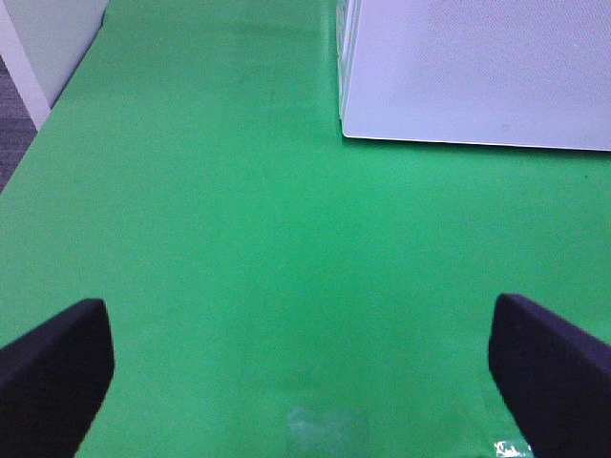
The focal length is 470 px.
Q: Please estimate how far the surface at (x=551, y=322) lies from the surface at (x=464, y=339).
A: Looks like 31.6 cm.
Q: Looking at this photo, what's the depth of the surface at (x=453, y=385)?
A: Maybe 36.9 cm.
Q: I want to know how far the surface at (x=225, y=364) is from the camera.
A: The surface at (x=225, y=364) sits about 37.2 cm away.
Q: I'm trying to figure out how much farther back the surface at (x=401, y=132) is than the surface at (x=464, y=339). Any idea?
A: Something like 13.6 cm.
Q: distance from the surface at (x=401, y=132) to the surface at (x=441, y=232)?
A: My estimate is 12.8 cm.
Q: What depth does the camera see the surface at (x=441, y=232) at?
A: It's roughly 47.1 cm from the lens.
